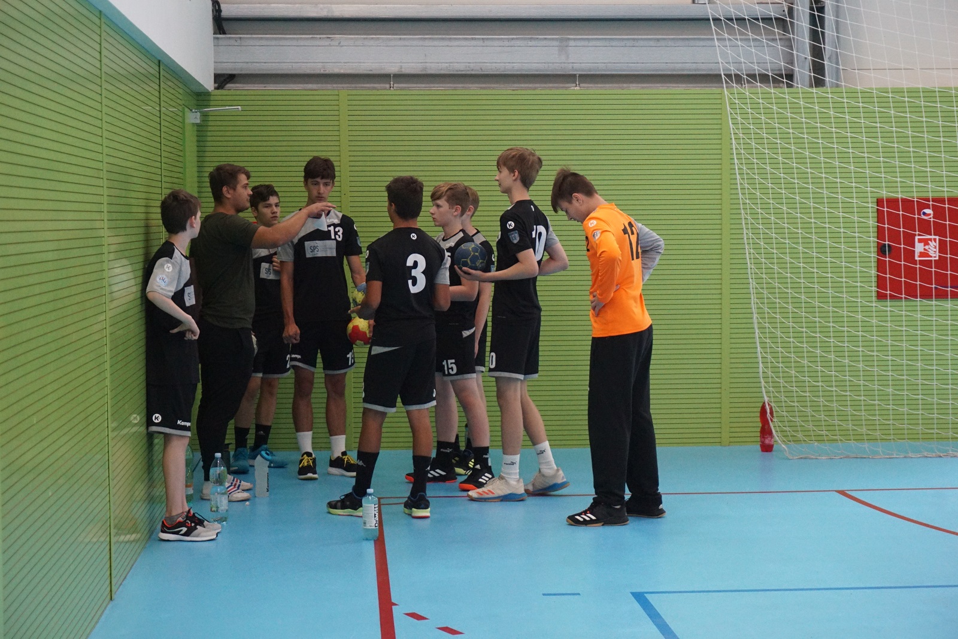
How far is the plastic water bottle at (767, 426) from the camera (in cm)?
1261.1
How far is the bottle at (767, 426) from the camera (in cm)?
1261.1
